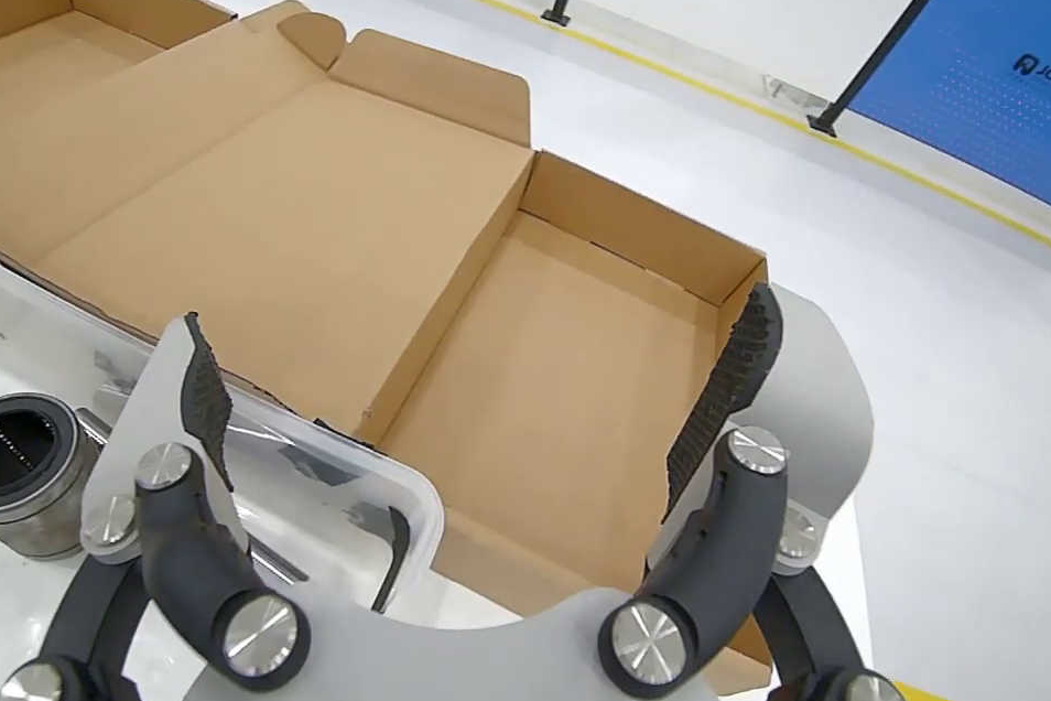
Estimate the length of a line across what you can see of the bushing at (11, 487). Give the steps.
Actual size ≈ 6.0 cm
Edges: (0, 540), (31, 393)
Size in pixels = √((31 - 0)² + (540 - 393)²) = 150 px
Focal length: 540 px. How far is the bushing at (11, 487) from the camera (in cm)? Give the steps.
Depth = focal length × actual size / size in pixels = 540 × 6.0 / 150 = 21.6 cm
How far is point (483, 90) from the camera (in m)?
0.45
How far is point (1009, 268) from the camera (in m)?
1.99
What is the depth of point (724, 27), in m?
2.38
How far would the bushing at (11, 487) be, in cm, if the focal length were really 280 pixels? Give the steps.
Depth = focal length × actual size / size in pixels = 280 × 6.0 / 150 = 11.2 cm
